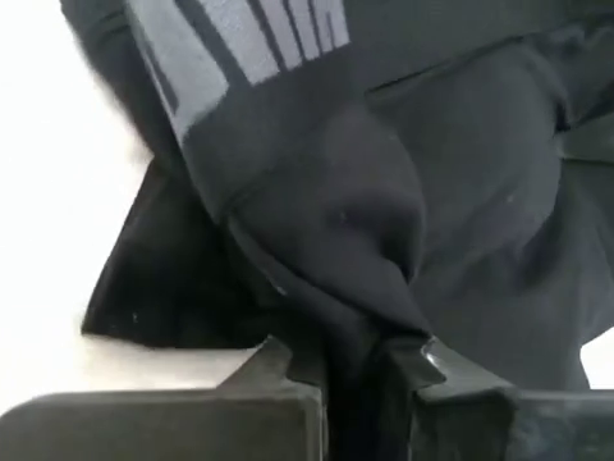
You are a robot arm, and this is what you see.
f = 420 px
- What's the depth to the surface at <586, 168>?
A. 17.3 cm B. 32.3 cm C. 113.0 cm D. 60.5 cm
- A.
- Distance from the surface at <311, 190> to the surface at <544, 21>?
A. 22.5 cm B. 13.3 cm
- B.
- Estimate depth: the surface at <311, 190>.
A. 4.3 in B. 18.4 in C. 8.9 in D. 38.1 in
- A.
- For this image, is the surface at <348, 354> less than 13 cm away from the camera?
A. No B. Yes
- B.
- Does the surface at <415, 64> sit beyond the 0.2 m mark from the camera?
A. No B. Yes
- A.
